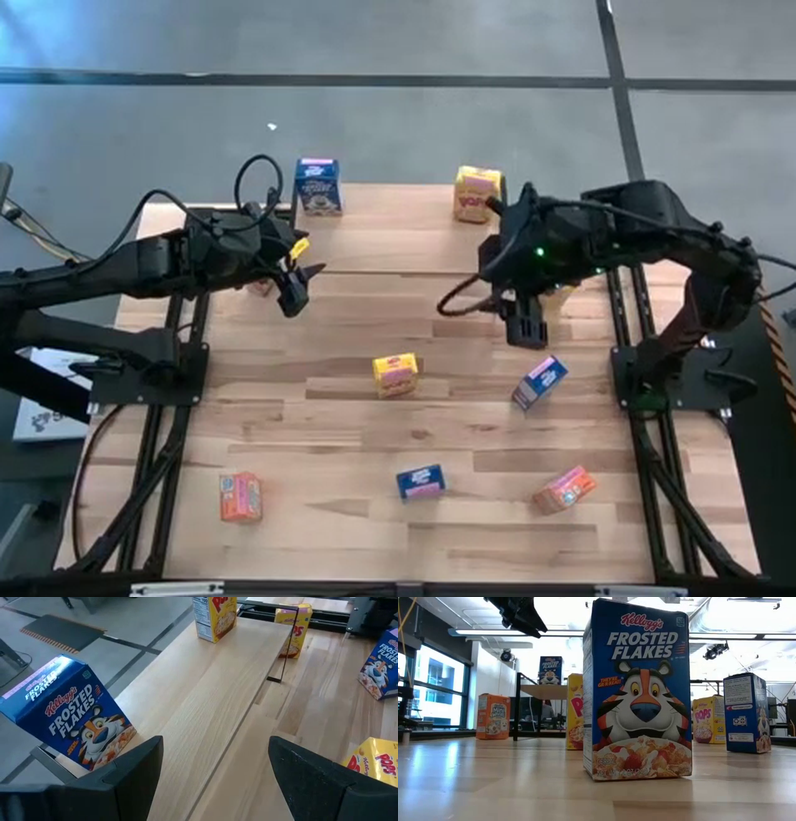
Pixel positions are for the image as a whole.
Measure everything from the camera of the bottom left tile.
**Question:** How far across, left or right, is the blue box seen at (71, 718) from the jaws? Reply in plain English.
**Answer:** Around 5.2 in left.

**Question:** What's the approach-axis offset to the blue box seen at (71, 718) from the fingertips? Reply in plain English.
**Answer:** Estimated 3.0 in.

